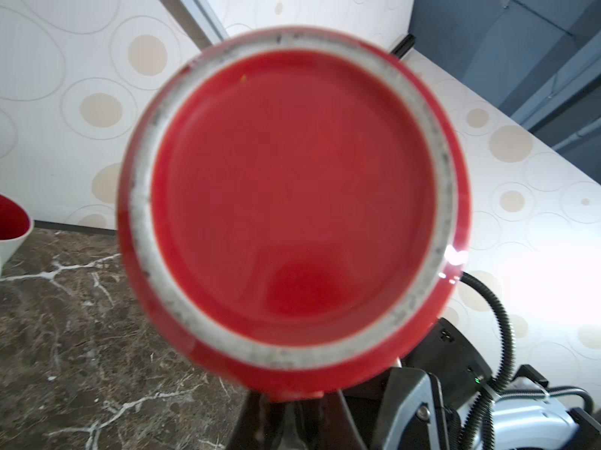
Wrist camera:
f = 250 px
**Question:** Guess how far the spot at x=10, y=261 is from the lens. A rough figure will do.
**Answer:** 13 in

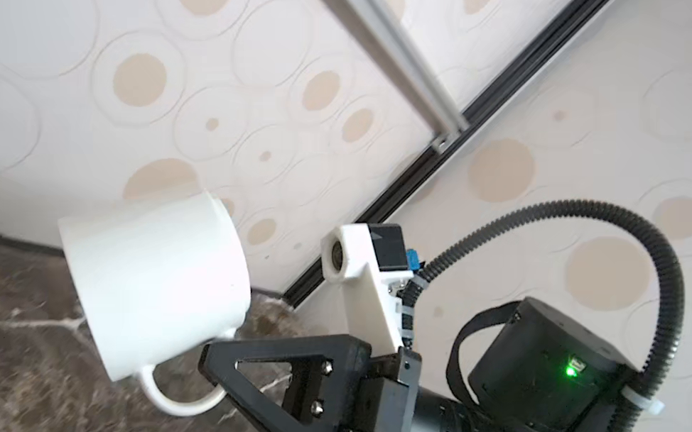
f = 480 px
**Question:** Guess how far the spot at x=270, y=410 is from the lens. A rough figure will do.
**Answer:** 9 in

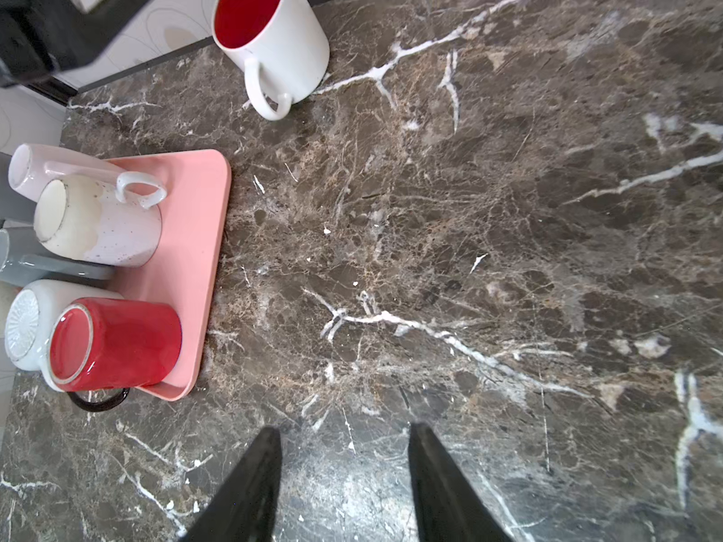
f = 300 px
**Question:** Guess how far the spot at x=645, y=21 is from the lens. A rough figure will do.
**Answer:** 9 in

